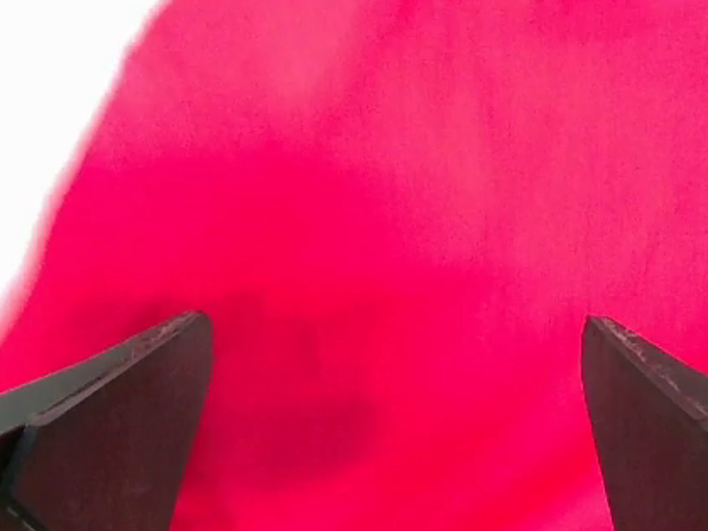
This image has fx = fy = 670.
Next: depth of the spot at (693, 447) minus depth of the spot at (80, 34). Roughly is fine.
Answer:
roughly -132 mm
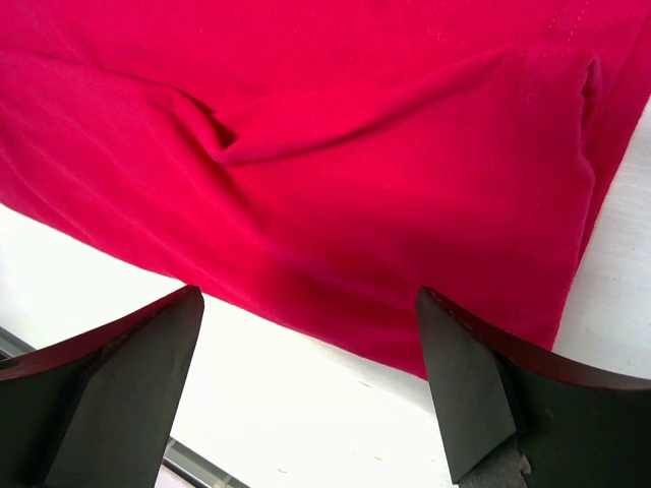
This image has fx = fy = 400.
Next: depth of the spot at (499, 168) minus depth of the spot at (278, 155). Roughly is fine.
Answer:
roughly -38 mm
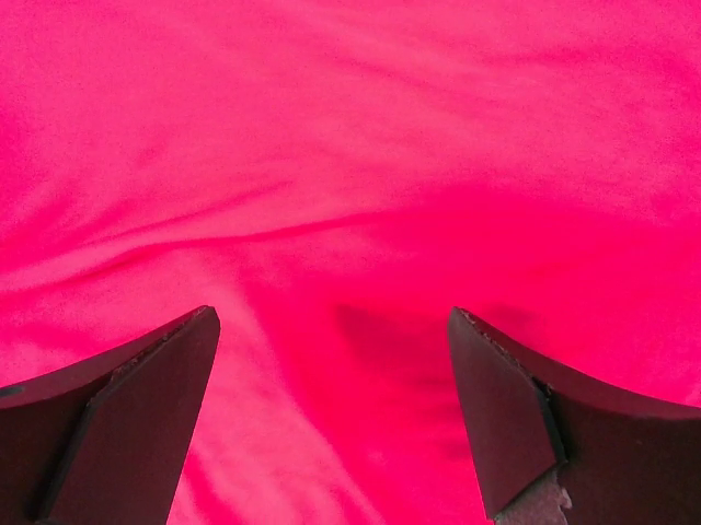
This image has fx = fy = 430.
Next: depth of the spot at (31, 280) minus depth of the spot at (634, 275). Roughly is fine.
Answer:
roughly 95 mm
